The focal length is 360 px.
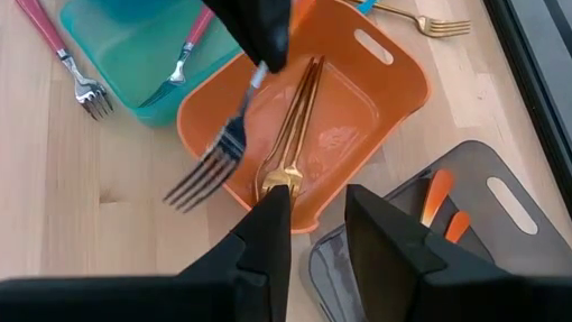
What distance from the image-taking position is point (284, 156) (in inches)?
13.76

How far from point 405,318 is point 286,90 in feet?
1.094

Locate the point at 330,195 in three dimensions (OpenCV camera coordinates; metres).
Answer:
(0.037, 0.029, 0.309)

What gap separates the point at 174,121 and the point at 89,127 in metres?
0.080

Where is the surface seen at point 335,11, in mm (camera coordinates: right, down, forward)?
(48, -144, 344)

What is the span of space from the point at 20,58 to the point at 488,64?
0.523m

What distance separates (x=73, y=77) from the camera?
1.171 ft

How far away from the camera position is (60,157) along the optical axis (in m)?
0.332

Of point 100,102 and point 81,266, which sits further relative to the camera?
point 100,102

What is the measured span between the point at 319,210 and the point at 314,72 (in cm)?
16.5

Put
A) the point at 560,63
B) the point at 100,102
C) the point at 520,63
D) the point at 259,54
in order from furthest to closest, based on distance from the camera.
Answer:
the point at 560,63, the point at 520,63, the point at 100,102, the point at 259,54

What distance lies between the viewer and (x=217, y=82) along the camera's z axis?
302 mm

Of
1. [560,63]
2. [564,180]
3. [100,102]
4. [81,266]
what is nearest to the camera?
[81,266]

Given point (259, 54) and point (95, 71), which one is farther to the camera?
point (95, 71)

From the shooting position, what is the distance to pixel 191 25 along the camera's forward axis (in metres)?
0.393

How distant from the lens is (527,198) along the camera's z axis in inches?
11.93

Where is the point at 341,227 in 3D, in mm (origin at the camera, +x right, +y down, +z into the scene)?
(53, 63, 351)

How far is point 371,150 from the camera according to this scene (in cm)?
32.7

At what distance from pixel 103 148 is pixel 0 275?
0.430 ft

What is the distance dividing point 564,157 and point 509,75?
0.114 m

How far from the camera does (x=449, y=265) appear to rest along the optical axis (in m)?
0.062

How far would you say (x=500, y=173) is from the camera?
312 millimetres

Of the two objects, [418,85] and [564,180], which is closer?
[418,85]
